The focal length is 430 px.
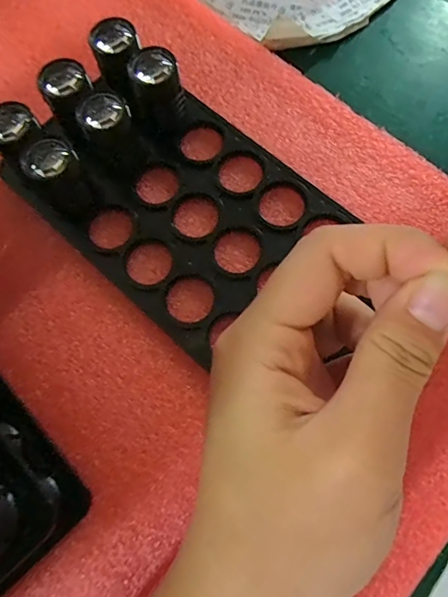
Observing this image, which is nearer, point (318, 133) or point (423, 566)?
point (423, 566)

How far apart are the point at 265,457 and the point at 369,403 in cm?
3.0

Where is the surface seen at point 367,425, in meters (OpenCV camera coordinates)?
(0.035, 0.031, 0.104)

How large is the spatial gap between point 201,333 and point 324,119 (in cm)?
13.1

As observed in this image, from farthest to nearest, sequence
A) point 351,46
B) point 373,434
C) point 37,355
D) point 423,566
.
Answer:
point 351,46 > point 37,355 > point 423,566 > point 373,434

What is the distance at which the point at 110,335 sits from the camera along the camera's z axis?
197 millimetres

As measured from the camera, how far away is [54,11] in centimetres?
25.4

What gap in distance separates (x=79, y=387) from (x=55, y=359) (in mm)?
17

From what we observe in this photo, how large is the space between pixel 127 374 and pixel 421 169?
17.4 cm

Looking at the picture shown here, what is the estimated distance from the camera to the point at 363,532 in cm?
10.1

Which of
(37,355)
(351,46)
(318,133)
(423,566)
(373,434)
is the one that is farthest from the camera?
(351,46)

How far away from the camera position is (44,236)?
0.211 metres

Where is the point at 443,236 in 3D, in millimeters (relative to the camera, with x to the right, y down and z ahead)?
(105, -30, 204)

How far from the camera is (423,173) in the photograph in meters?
0.213

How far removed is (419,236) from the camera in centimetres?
11.5

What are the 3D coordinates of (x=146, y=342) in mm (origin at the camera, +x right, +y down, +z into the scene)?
(-35, 20, 195)

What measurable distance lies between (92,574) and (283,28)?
28.1 centimetres

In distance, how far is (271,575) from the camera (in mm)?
108

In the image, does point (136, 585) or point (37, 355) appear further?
point (37, 355)

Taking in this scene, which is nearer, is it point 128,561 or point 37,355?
point 128,561

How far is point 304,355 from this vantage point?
0.122m

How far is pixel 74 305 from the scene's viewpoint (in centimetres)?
20.2

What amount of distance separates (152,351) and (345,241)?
0.108 metres
